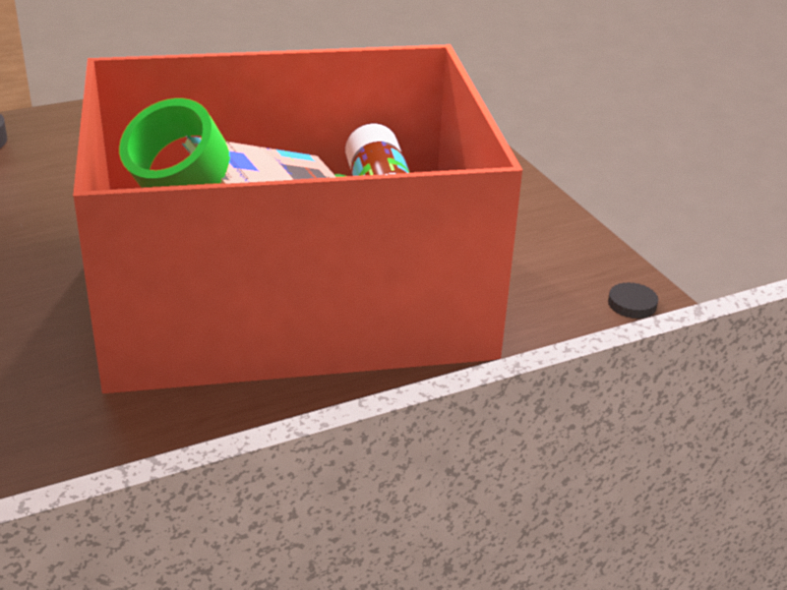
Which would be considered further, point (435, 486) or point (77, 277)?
point (77, 277)

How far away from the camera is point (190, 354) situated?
1.072 meters

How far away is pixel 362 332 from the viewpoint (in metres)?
1.095

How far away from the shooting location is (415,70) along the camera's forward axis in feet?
4.154

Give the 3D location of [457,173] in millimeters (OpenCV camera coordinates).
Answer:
(59, -110, 1012)

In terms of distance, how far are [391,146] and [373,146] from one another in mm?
21

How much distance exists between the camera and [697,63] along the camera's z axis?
13.781 ft

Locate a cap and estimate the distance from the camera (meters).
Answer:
(633, 300), 1.222 meters

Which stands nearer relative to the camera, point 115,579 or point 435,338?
point 115,579

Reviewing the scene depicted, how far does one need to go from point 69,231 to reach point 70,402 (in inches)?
12.55

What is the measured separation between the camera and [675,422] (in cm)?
91.5

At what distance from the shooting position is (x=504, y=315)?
1115mm

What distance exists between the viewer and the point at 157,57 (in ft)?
3.951

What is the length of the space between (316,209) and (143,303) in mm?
184

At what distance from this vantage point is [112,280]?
3.312 feet

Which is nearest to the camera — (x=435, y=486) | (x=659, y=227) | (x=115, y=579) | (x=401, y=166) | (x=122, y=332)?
(x=115, y=579)

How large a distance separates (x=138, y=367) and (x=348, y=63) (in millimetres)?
422

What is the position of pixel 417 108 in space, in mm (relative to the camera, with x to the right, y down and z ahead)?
(28, -217, 1294)
